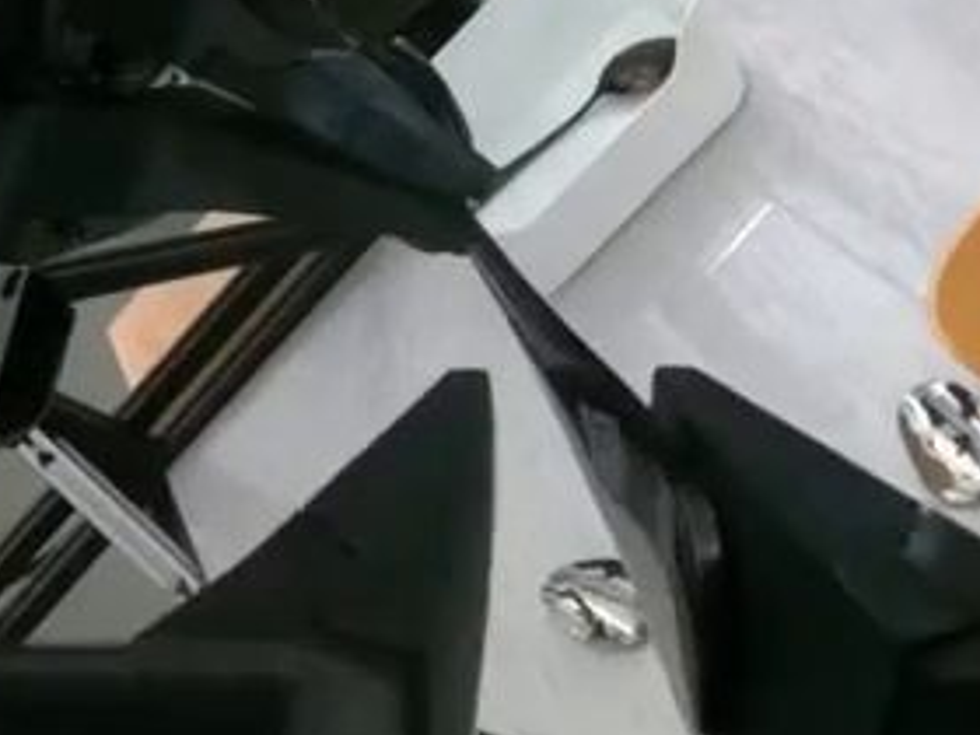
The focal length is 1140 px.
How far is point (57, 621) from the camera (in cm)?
77.8
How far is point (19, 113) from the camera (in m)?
0.187
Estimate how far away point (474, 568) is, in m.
0.082
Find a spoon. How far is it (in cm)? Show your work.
Location: (586, 593)
Endpoints: (578, 561), (607, 648)
Span in pixels = √((607 − 578)² + (648 − 561)²) = 92 px
Real span ≈ 4.1 cm
Depth = focal length × real span / span in pixels = 1140 × 4.1 / 92 = 50.8 cm
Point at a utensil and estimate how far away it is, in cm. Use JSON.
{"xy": [960, 449], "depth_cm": 45.0}
